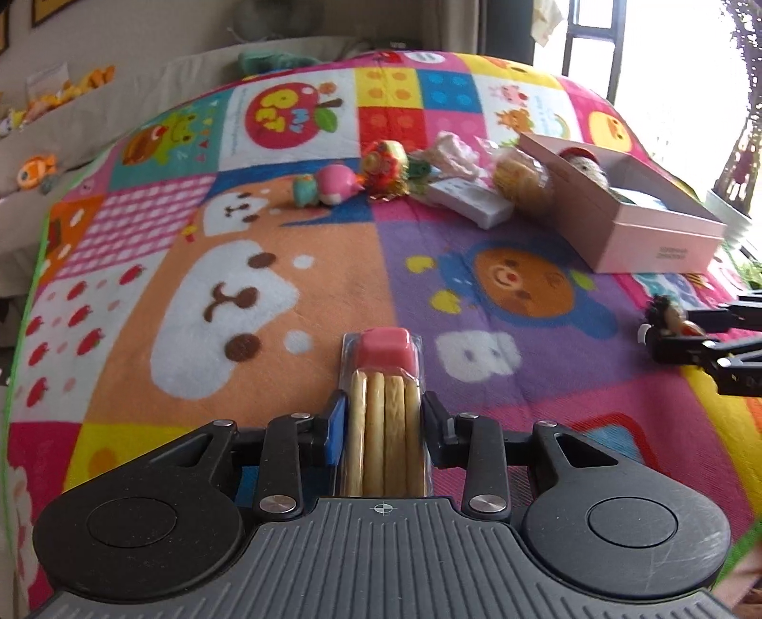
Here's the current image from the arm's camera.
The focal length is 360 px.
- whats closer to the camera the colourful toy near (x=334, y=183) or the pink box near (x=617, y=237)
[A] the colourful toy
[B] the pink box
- [B] the pink box
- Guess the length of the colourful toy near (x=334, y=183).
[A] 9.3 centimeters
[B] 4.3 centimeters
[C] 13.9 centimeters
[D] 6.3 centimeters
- [D] 6.3 centimeters
